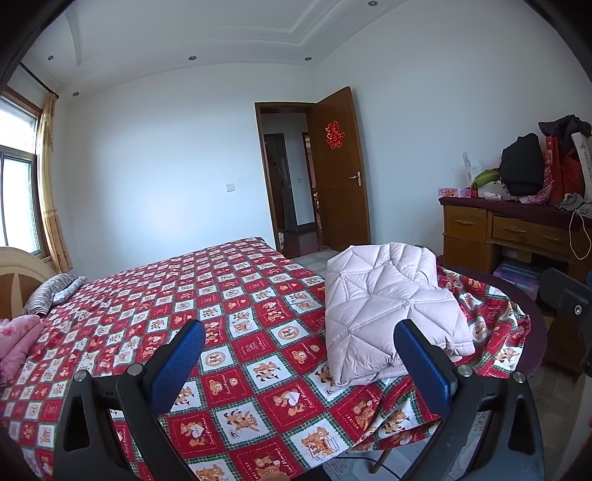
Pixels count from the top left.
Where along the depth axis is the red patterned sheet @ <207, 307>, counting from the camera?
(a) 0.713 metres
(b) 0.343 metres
a
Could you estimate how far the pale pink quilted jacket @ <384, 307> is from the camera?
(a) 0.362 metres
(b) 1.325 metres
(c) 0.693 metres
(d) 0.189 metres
a
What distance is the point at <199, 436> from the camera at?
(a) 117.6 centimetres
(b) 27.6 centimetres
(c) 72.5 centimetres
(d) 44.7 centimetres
b
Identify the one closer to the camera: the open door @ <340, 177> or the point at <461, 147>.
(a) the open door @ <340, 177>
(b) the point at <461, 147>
b
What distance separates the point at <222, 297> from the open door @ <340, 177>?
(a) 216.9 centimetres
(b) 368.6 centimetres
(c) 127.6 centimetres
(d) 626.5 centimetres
a
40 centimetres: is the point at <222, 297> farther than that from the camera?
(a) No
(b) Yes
b
